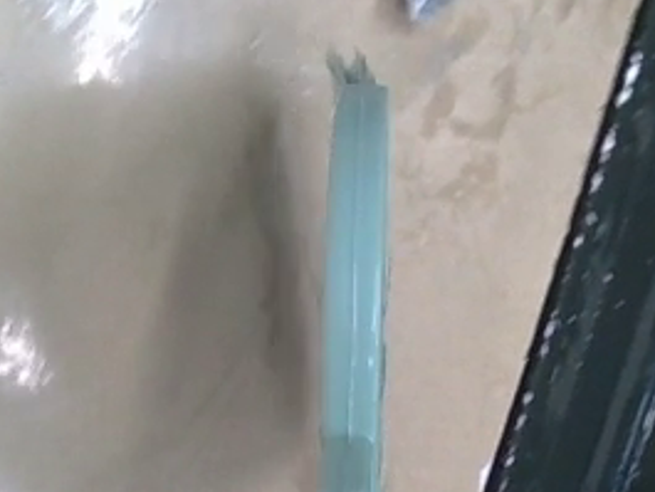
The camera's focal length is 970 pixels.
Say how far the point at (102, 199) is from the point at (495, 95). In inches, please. About 5.2 in.
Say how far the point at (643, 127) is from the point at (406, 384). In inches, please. About 5.0 in.
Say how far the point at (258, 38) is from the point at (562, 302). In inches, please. About 5.6 in.
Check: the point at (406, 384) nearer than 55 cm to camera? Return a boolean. True
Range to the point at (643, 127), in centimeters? About 34.5 cm.
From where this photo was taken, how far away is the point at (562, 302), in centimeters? About 33.9 cm.
